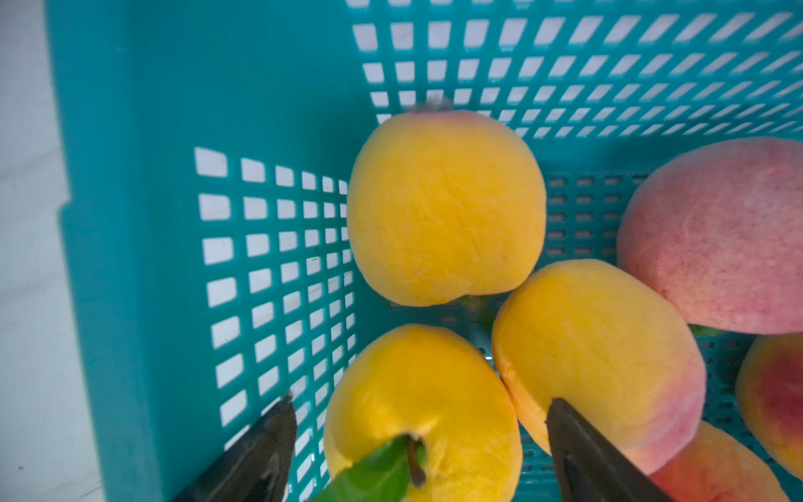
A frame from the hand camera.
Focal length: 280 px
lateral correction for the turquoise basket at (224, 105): left
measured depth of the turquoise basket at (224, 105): 73 mm
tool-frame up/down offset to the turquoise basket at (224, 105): up: 87 mm
